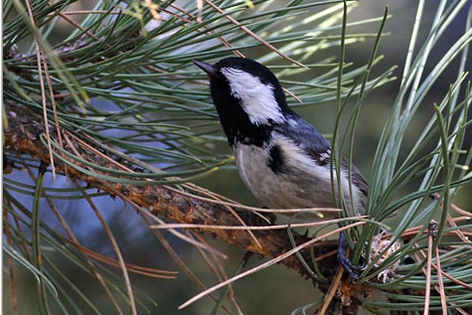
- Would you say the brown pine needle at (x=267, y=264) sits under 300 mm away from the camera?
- Yes.
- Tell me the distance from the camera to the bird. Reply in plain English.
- Its depth is about 314 mm.
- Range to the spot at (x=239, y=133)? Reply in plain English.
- Roughly 311 mm.
